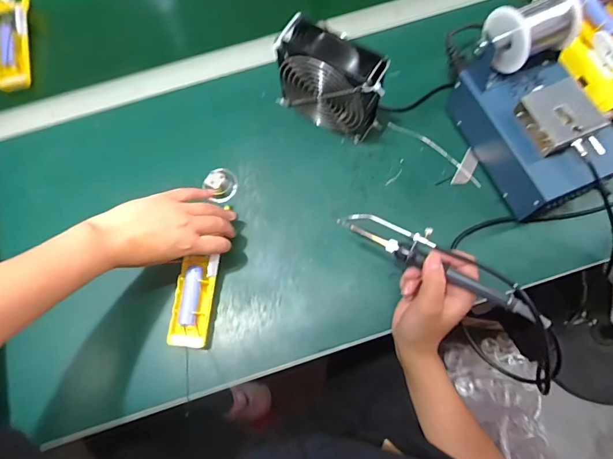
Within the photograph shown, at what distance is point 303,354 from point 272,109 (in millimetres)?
318

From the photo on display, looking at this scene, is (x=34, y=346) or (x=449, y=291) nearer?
(x=449, y=291)

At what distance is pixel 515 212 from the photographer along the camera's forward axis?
0.471 meters

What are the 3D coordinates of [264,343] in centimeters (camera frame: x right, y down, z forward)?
(-4.8, 12.8, 44.8)

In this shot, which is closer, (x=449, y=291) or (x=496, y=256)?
(x=449, y=291)

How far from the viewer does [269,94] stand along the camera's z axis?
0.537 meters

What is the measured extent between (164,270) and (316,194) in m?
0.230

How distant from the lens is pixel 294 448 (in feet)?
1.238

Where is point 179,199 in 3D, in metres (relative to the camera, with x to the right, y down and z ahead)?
(-0.133, -0.031, 0.418)

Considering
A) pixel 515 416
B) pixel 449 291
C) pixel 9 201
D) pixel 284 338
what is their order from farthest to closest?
pixel 515 416
pixel 9 201
pixel 284 338
pixel 449 291

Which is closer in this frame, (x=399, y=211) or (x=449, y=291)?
(x=449, y=291)

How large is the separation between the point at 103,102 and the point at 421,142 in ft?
1.404

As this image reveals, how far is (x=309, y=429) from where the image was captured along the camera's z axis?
498mm

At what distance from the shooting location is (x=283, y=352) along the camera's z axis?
1.455 ft

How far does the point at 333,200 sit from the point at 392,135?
4.66 inches

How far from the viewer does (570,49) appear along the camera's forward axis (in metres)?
0.496

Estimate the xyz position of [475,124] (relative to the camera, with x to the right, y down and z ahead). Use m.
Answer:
(0.203, -0.126, 0.478)

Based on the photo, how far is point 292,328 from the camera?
451 mm

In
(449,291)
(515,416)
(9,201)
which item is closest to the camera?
(449,291)

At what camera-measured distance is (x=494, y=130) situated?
0.445 m

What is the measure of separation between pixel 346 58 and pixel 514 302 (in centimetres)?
30.0

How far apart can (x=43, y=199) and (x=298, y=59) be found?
0.377 m

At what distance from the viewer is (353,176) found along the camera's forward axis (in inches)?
20.11
